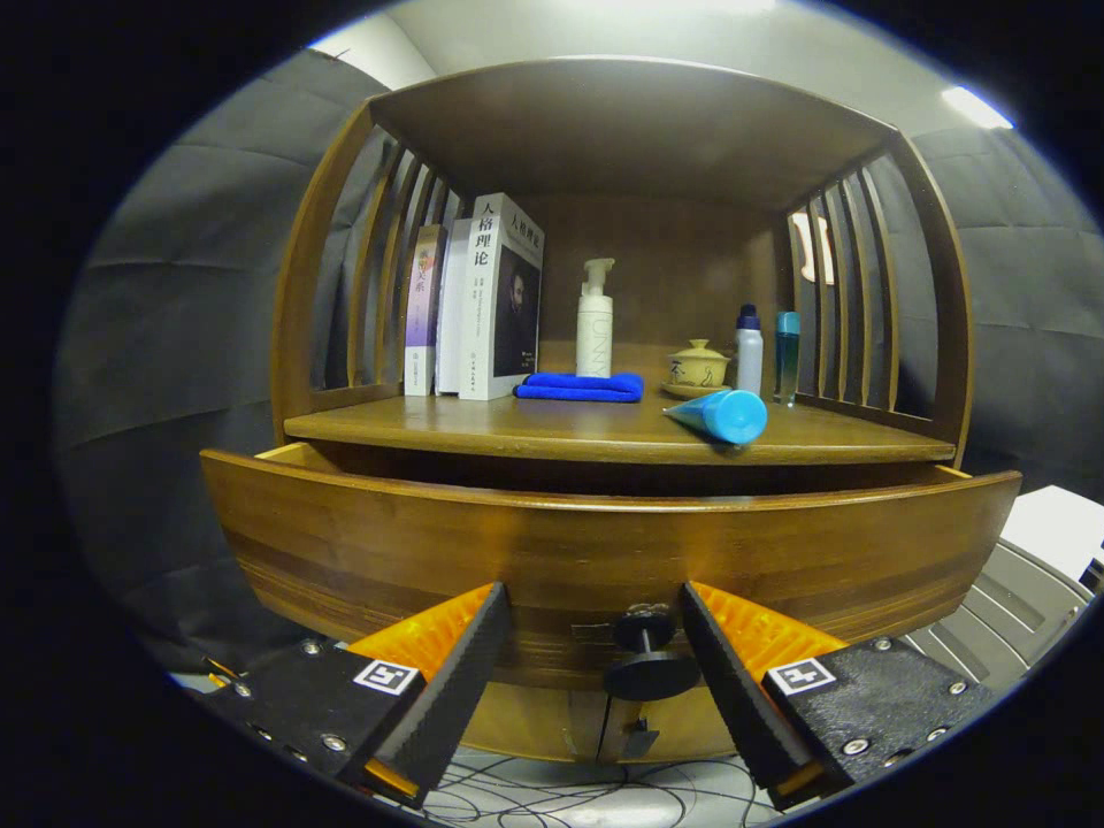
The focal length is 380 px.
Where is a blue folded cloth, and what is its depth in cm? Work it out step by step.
Position in the image: (580, 388)
Endpoints: (516, 387), (643, 388)
Span in the image = sqrt((643 - 516)^2 + (388 - 387)^2) = 127 px
Physical span: about 13.5 cm
Distance = focal length * physical span / span in the image = 380 * 13.5 / 127 = 40.4 cm
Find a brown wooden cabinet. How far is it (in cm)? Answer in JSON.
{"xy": [305, 265], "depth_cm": 20.5}
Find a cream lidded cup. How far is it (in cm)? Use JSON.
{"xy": [697, 363], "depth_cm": 42.3}
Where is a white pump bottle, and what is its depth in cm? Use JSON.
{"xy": [596, 320], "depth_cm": 44.9}
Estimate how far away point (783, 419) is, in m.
0.304
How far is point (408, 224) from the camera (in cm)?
36.3
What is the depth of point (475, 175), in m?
0.407
